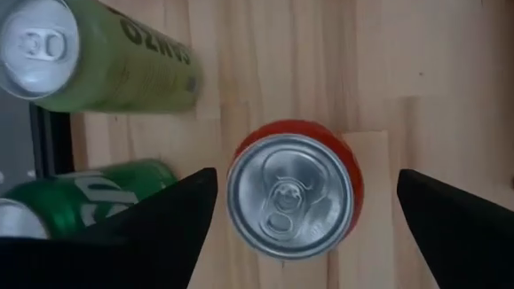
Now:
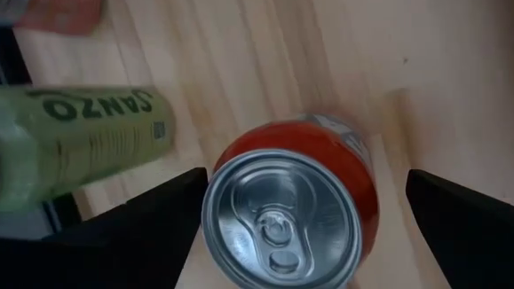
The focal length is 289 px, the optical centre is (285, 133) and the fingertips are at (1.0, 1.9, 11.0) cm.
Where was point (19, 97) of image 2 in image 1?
[104, 8]
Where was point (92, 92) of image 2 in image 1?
[150, 29]
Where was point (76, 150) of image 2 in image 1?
[135, 73]
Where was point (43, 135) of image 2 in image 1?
[117, 46]
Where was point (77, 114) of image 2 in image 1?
[142, 41]
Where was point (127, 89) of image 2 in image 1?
[172, 39]
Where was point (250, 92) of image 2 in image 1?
[281, 73]
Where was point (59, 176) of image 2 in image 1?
[115, 92]
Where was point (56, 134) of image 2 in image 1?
[126, 50]
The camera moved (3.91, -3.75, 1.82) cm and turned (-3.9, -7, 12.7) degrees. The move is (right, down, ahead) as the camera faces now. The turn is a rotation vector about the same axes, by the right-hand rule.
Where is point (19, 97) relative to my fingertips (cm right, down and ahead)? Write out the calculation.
In image 1: (104, 8)
Lens distortion: small
Without the rotation = (104, 8) rotated by (3.9, 7, -12.7) degrees = (122, 32)
Shift in x = 122 − 19 = 103 px
Pixels from centre = 122 − 285 = -163 px
Depth = (focal length × move right − pixels from centre × move ahead) ÷ shift = (289 × 3.91 − (-163) × 1.82) ÷ 103 = (1129.99 − (-296.66)) ÷ 103 = 1426.65 ÷ 103 = 13.9 cm
Right of the camera ≈ -13.0 cm
Down from the camera ≈ -1.7 cm
From the fingertips = (right, down, depth) − fingertips = (-13.0, -1.7, 13.9) − (1.0, 1.9, 11.0) = (-14.0, -3.6, 2.9) cm
Between the fingers? no
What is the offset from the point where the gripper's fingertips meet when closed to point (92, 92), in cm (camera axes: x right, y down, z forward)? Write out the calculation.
In image 1: (150, 29)
Lens distortion: small
Without the rotation = (150, 29) rotated by (3.9, 7, -12.7) degrees = (167, 40)
Shift in x = 167 − 92 = 75 px
Pixels from centre = 167 − 285 = -118 px
Depth = (focal length × move right − pixels from centre × move ahead) ÷ shift = (289 × 3.91 − (-118) × 1.82) ÷ 75 = (1129.99 − (-214.76)) ÷ 75 = 1344.75 ÷ 75 = 17.9 cm
Right of the camera ≈ -12.1 cm
Down from the camera ≈ -2.5 cm
From the fingertips = (right, down, depth) − fingertips = (-12.1, -2.5, 17.9) − (1.0, 1.9, 11.0) = (-13.1, -4.4, 6.9) cm
Between the fingers? no
